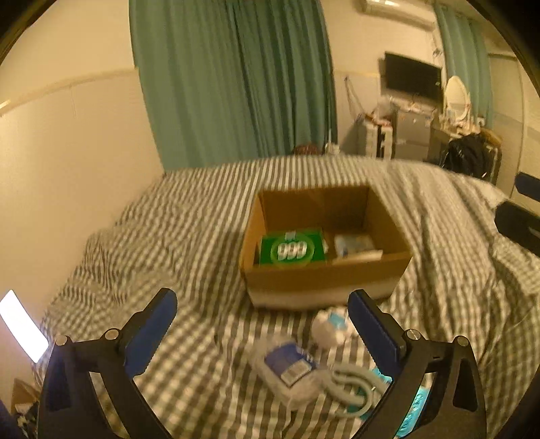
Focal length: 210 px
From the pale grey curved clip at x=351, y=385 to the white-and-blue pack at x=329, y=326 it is 8.5 centimeters.
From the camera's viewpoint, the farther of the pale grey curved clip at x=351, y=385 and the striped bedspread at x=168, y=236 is the striped bedspread.
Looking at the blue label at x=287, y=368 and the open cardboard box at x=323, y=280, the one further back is the open cardboard box.
